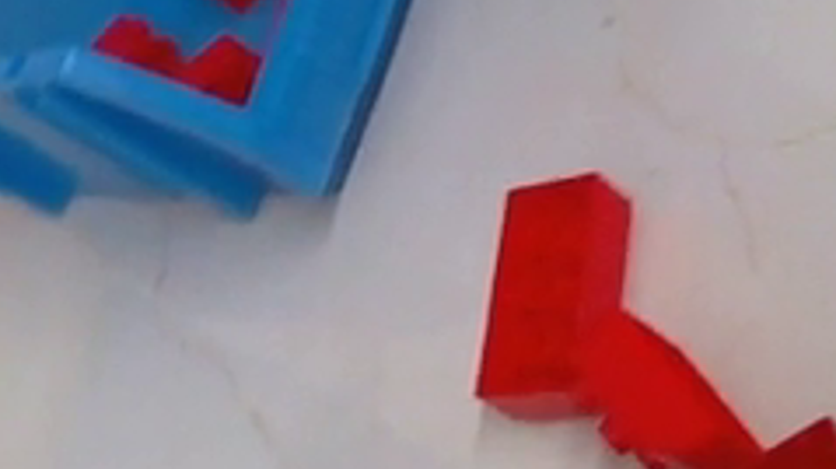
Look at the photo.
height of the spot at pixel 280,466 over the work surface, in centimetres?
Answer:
Its height is 0.0 centimeters.
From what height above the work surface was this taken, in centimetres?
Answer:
It's 29.9 centimeters up.
